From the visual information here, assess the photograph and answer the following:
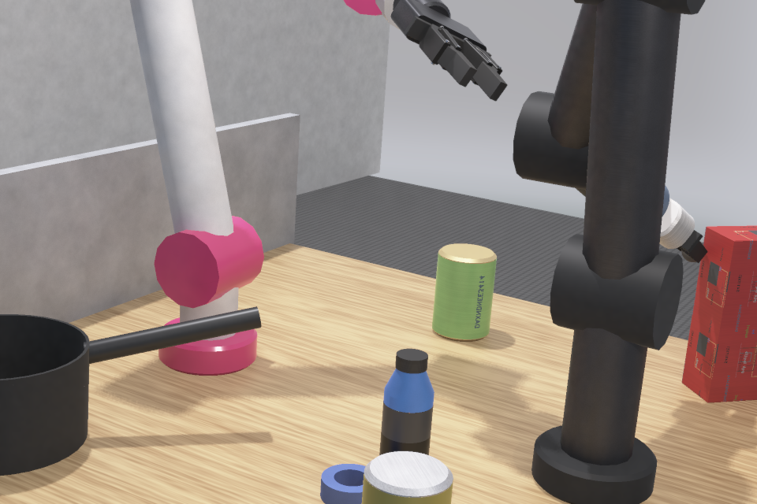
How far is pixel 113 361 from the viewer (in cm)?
130.1

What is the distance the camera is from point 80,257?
4.589 ft

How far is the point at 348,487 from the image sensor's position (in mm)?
1014

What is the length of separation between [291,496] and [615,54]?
48.2 cm

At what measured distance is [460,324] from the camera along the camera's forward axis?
4.668ft

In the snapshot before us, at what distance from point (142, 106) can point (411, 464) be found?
413.0 cm

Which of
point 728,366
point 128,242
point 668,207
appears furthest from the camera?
point 128,242

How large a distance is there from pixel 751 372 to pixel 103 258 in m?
0.797

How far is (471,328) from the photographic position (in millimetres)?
1425

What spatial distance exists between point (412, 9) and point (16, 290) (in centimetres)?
56.8

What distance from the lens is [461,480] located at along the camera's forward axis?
1.081 metres

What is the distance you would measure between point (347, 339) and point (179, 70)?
400 mm

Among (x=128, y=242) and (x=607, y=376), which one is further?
(x=128, y=242)

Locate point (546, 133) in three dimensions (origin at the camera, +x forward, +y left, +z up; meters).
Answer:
(1.089, -0.161, 0.114)

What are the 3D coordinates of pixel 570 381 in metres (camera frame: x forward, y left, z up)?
(1.060, -0.179, -0.121)

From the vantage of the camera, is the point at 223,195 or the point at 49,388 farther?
the point at 223,195

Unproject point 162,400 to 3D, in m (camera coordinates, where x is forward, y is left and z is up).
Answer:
(1.208, 0.230, -0.158)

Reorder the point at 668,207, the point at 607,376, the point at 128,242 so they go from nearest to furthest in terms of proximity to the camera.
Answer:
the point at 607,376 → the point at 668,207 → the point at 128,242

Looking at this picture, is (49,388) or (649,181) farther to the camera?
(49,388)

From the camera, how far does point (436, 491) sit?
2.668 feet

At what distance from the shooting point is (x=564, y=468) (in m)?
1.046

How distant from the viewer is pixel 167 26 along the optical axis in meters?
1.214

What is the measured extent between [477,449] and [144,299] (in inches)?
22.07
